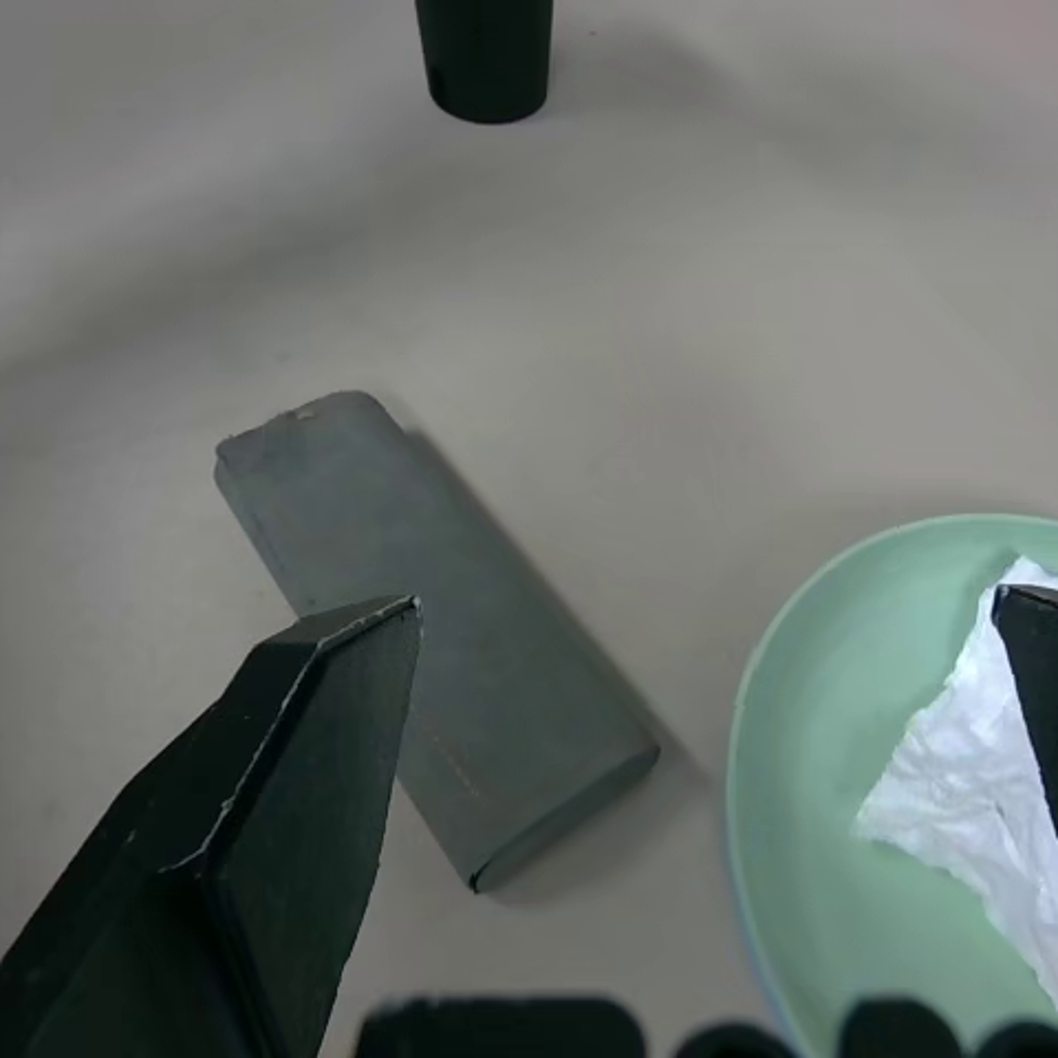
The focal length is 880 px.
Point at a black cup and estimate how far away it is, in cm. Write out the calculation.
Pixel: (486, 45)
Edges: (426, 61), (547, 61)
Span in pixels = 547 - 426 = 121 px
Real span ≈ 5.6 cm
Depth = focal length × real span / span in pixels = 880 × 5.6 / 121 = 40.7 cm
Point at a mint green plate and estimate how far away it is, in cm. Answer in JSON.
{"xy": [847, 920], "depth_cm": 21.5}
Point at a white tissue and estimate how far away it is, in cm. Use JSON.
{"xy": [959, 799], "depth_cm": 23.1}
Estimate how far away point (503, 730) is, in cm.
22.3
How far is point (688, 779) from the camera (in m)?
0.231
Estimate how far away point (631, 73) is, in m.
0.441
